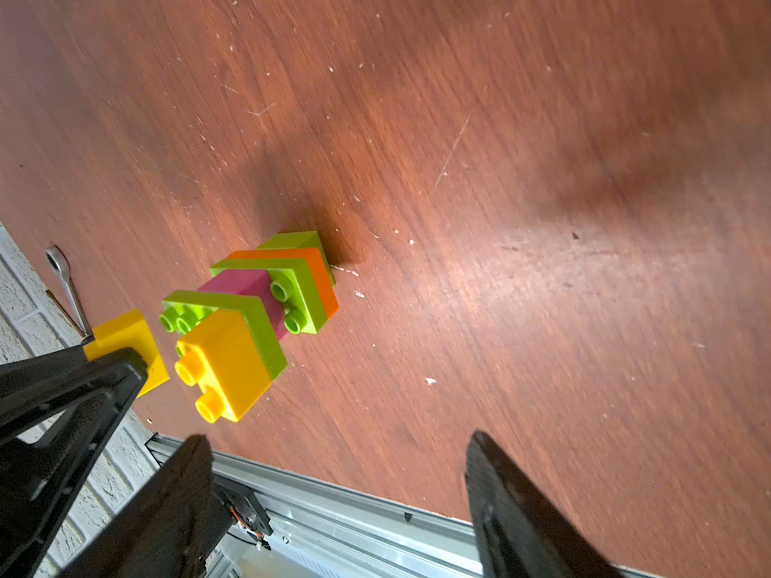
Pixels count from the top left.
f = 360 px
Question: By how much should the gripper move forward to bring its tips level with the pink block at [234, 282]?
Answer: 7.0 centimeters more.

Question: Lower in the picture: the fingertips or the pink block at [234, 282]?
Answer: The fingertips are lower in the picture.

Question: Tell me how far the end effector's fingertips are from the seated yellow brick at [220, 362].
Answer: Around 5.2 centimeters to the seated yellow brick at [220, 362].

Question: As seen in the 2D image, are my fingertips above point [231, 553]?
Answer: Yes.

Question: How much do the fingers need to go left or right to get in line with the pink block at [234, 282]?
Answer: Roughly 4.7 centimeters to the left.

